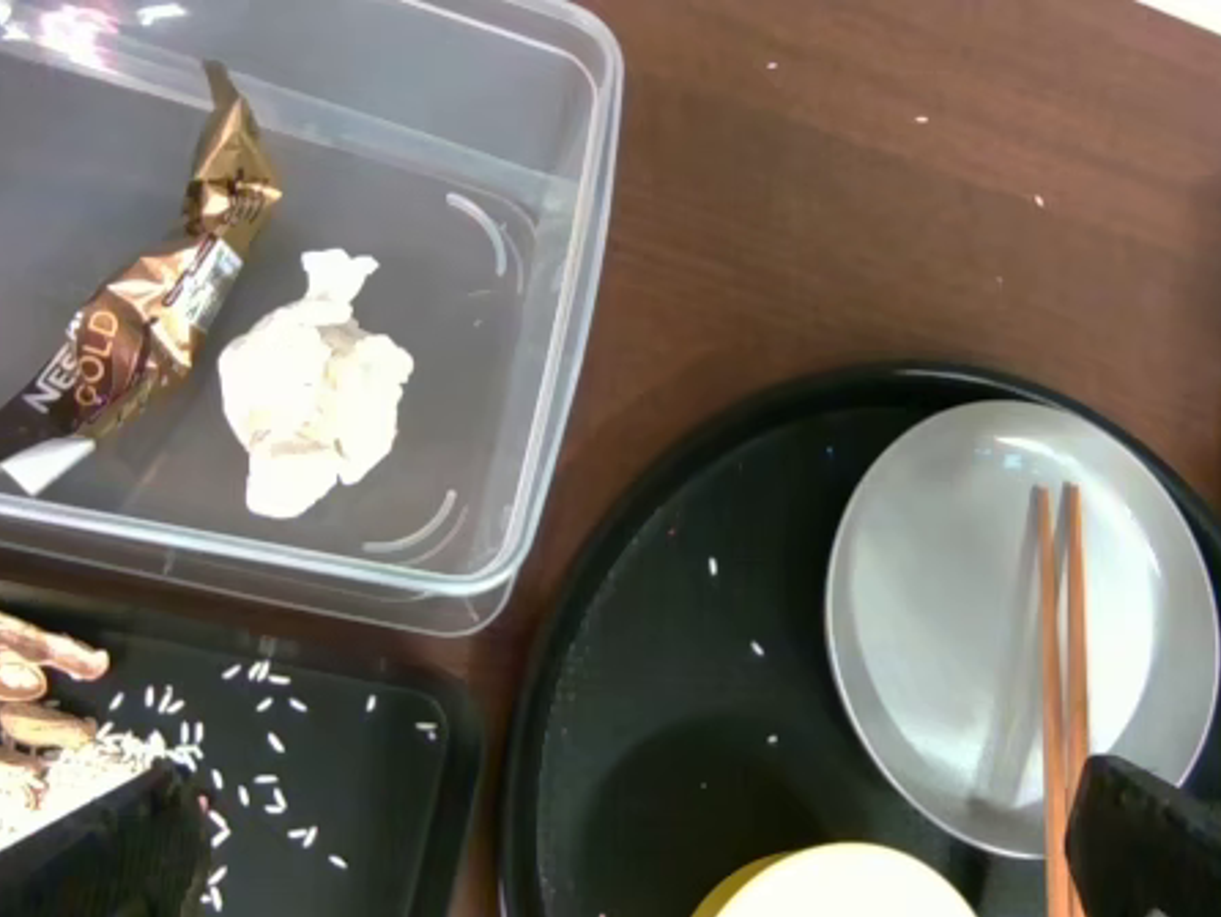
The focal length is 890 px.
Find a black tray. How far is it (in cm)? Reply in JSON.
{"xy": [688, 762], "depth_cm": 33.9}
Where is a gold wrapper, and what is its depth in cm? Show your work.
Pixel: (140, 324)
Edge pixels: (25, 490), (256, 125)
Span in pixels = √((256 − 25)² + (490 − 125)²) = 432 px
Physical span ≈ 14.0 cm
Distance from the camera = focal length × physical span ÷ span in pixels = 890 × 14.0 ÷ 432 = 28.8 cm
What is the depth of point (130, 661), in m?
0.300
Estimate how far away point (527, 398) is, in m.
0.346
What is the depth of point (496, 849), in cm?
31.1
